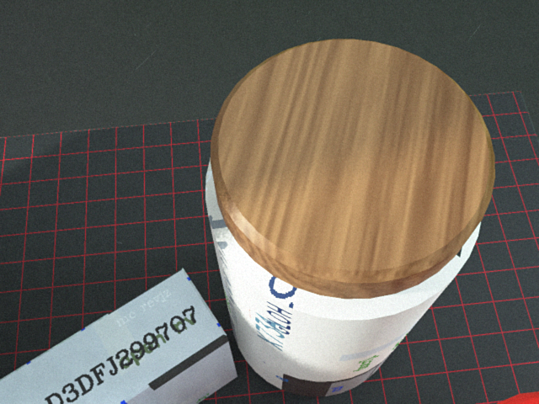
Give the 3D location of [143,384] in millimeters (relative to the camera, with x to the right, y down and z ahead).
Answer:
(-38, 55, 181)

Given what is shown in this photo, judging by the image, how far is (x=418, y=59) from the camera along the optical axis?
14.7cm

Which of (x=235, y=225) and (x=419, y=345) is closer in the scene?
(x=235, y=225)

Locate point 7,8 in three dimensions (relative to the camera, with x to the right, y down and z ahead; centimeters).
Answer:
(-53.7, -39.5, 121.8)

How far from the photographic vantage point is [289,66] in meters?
0.147

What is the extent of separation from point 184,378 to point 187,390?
0.019 metres

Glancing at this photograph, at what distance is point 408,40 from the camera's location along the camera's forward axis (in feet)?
3.875

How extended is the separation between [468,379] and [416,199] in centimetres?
15.2

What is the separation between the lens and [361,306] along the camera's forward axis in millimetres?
137

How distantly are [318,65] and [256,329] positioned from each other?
0.265ft

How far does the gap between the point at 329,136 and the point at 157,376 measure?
0.095m

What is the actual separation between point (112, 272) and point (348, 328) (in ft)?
0.512

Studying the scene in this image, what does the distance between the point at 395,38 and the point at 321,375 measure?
108.1 cm

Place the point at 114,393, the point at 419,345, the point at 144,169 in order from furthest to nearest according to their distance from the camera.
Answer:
1. the point at 144,169
2. the point at 419,345
3. the point at 114,393

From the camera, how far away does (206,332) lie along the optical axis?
0.188 m

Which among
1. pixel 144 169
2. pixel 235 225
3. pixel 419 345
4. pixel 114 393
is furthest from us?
pixel 144 169

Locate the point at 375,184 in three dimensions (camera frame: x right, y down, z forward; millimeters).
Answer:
(23, -4, 132)

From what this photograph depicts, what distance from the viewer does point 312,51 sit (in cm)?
14.9

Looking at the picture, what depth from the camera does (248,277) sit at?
0.467 feet

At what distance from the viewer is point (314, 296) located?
0.137m

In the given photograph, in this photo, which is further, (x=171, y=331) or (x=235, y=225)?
(x=171, y=331)

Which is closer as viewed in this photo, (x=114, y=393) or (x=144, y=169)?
(x=114, y=393)

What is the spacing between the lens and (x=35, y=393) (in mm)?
180
